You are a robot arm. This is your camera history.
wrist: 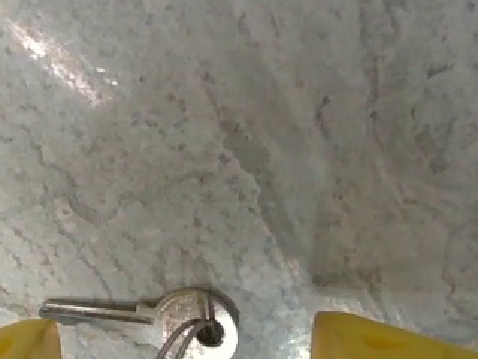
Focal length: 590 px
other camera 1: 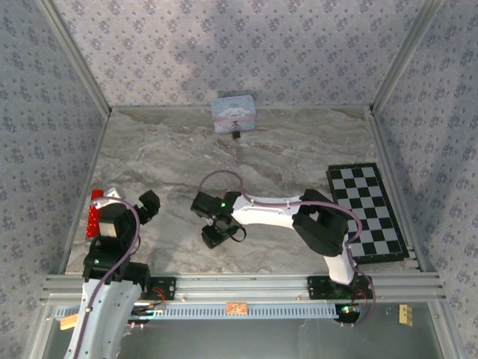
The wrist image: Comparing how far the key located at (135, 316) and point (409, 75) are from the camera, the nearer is point (409, 75).
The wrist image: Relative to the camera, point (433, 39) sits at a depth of 0.089 meters.
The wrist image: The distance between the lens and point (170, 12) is 0.091 meters.
